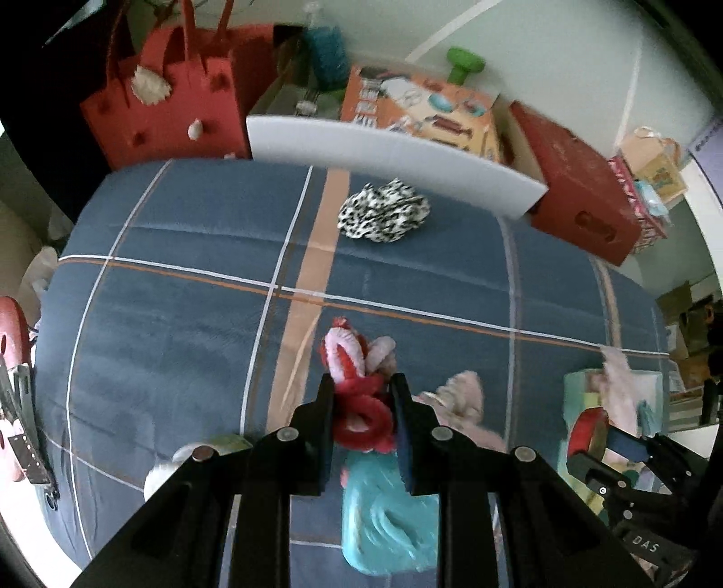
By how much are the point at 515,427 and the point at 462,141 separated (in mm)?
366

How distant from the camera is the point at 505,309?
0.262m

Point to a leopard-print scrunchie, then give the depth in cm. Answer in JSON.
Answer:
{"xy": [384, 215], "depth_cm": 24.2}

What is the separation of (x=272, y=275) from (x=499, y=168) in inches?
11.87

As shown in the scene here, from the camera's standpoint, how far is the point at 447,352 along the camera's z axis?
9.38 inches

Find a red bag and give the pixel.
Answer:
(166, 108)

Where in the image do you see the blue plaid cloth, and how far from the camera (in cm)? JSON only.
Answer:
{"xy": [180, 339], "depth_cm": 20.0}

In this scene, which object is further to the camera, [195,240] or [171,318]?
[195,240]

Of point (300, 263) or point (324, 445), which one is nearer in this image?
point (324, 445)

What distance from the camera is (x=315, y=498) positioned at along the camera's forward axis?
186 mm

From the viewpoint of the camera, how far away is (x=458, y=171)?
0.302 m

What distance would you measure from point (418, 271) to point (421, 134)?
0.212 m

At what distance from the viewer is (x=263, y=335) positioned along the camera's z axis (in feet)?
0.712

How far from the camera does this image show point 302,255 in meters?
0.245

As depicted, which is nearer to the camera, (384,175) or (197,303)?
(197,303)

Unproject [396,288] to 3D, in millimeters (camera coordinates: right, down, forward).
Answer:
(33, -20, 249)

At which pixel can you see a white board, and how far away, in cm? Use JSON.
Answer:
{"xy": [388, 153], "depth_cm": 29.4}

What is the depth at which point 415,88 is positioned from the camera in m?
0.318

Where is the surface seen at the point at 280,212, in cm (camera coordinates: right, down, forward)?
(-7.9, -9.8, 25.6)

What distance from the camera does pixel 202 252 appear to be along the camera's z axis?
0.228m

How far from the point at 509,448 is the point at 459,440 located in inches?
8.20
